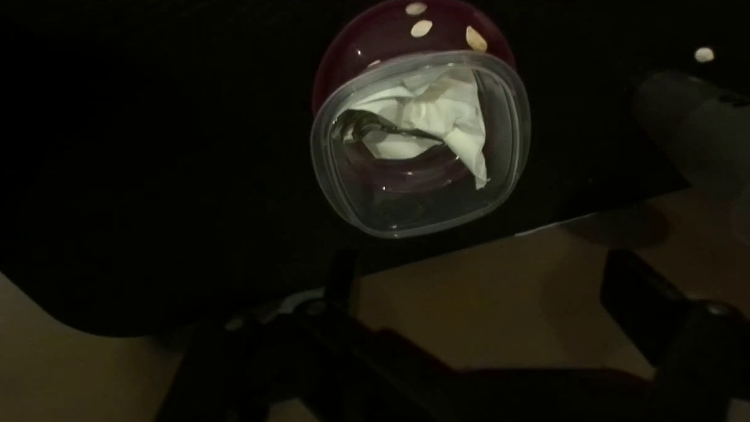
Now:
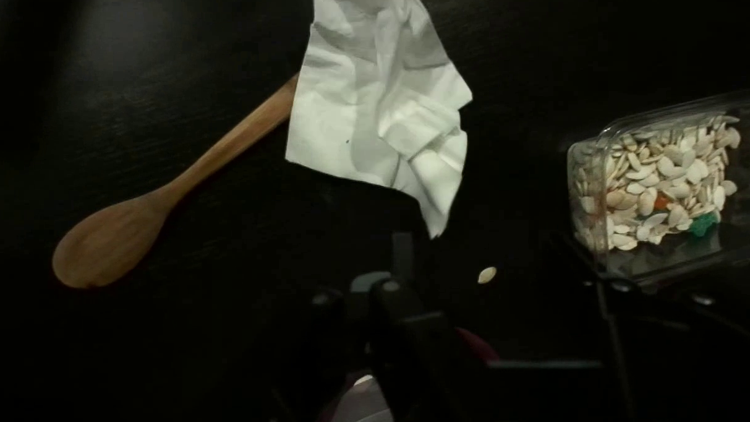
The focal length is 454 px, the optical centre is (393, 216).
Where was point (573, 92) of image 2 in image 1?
out of view
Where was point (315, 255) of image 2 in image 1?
out of view
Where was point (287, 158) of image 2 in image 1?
out of view
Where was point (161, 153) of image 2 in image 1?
out of view
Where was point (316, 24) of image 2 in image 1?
out of view
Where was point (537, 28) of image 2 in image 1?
out of view
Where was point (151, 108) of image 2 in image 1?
out of view
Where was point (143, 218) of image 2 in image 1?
out of view
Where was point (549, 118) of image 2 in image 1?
out of view
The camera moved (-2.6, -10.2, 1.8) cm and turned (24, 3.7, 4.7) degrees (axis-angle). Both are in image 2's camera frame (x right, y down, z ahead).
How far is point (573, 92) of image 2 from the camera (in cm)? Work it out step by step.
Same point in image 1: out of view, so can't triangulate
Depth by eye: about 38.3 cm
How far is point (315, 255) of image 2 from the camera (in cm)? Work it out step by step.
Same point in image 1: out of view, so can't triangulate
Depth by eye: about 36.7 cm
